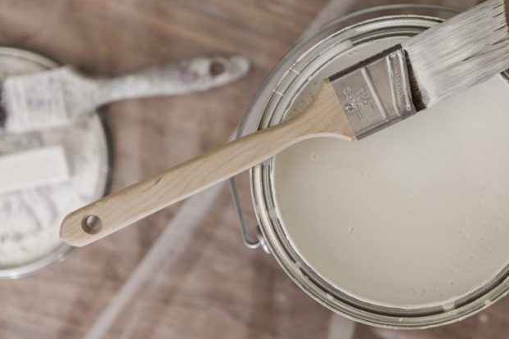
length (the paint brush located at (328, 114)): 25 centimeters
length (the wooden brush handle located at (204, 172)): 16 centimeters
